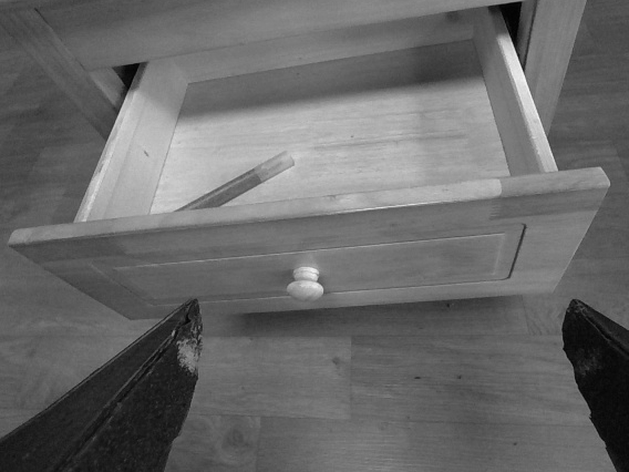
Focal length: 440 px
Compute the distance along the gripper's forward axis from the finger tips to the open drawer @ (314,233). 150 mm along the approach axis.
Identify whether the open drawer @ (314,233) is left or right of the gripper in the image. I'd say left.
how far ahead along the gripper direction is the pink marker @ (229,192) Looks like 284 mm.
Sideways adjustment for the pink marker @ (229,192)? I'd say 108 mm to the left.
